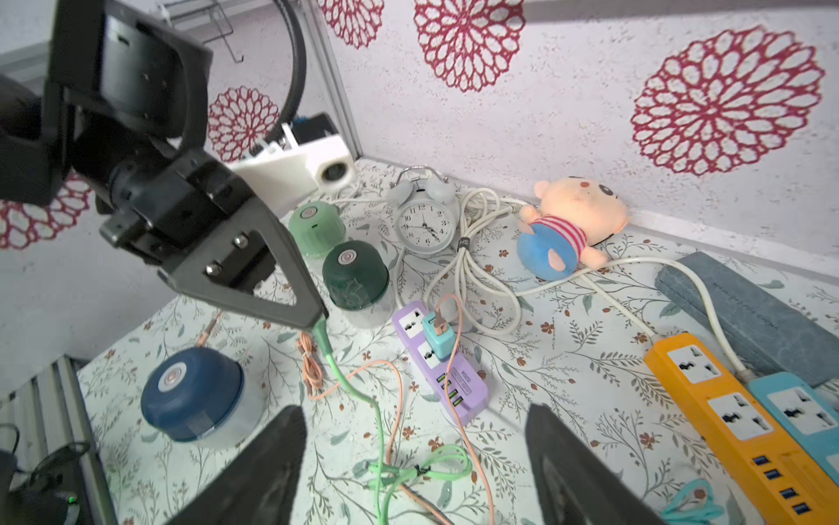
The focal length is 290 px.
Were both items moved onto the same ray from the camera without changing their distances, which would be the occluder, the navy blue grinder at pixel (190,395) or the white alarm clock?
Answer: The navy blue grinder
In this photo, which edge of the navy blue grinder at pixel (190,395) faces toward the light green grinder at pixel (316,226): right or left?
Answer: Right
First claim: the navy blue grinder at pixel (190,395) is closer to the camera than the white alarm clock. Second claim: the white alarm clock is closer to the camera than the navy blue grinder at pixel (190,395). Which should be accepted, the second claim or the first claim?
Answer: The first claim
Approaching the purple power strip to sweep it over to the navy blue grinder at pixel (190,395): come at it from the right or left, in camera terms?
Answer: Right
